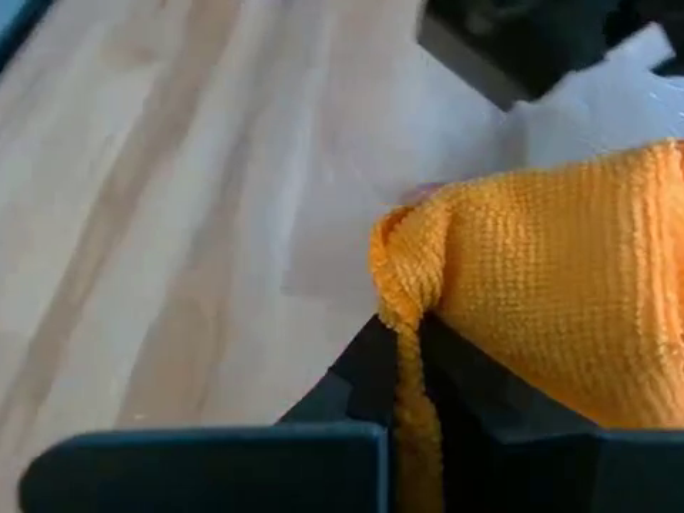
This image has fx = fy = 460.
The range from the camera to the point at [93, 133] is 22.4 cm.
Out of the point at [311, 151] and the point at [345, 389], closest to the camera is the point at [345, 389].
The point at [242, 389] is at a depth of 14.5 cm.
